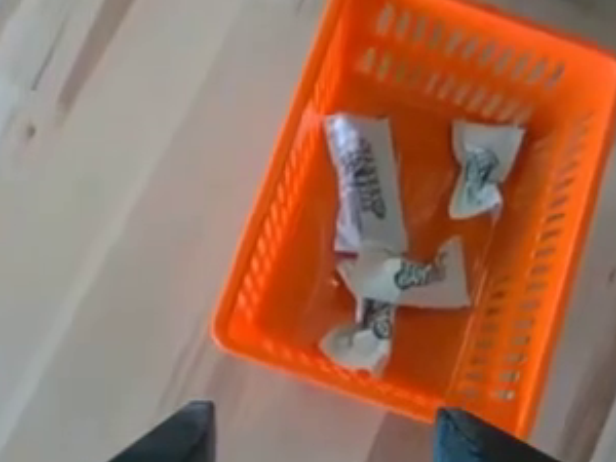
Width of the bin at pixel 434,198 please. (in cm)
Approximately 11.3 centimeters.
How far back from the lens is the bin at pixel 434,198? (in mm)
Approximately 290 millimeters.
